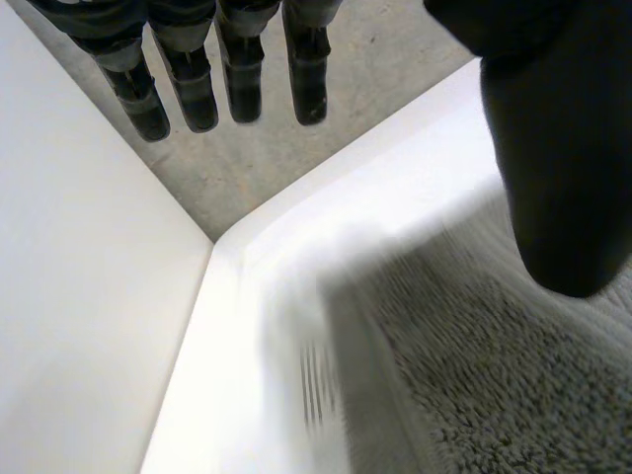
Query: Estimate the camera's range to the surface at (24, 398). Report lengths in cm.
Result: 21 cm
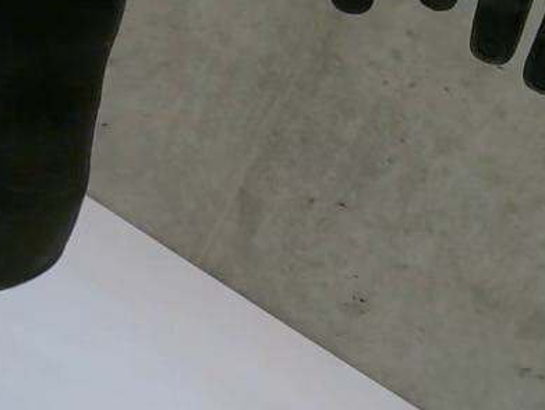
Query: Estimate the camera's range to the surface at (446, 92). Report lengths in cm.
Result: 61 cm
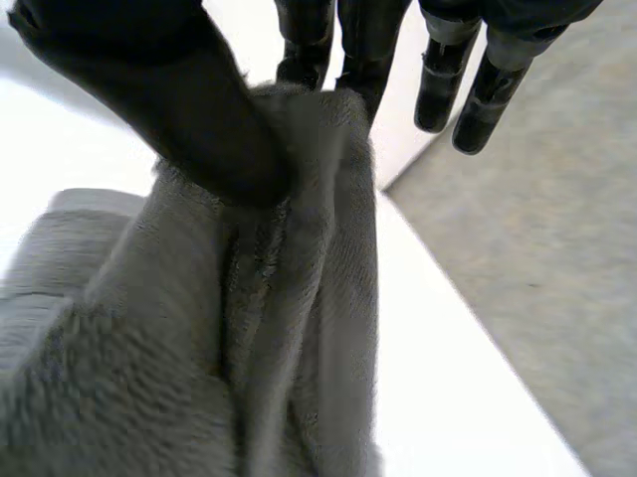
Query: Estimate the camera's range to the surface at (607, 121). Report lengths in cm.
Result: 59 cm
